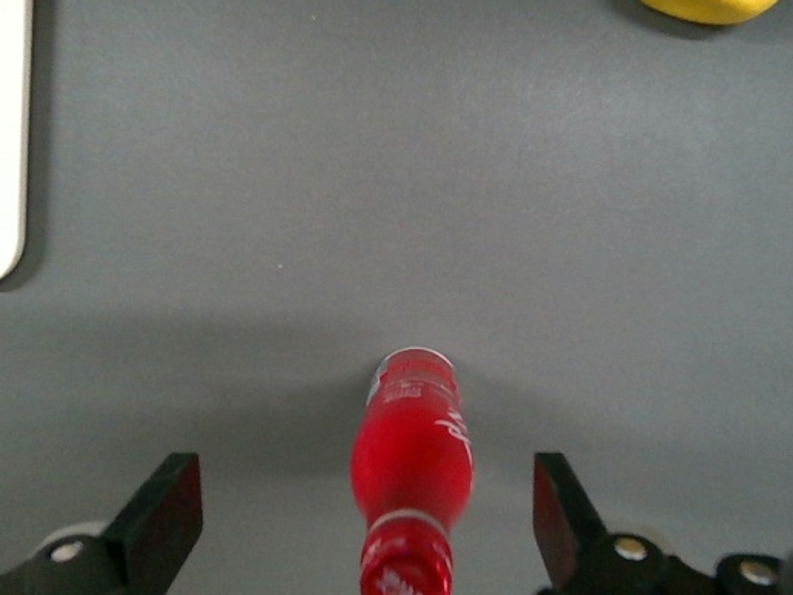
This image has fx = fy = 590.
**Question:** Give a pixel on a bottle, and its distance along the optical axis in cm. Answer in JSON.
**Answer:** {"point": [414, 460], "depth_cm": 21.7}

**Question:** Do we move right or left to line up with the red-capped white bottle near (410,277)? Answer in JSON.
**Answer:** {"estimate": null}

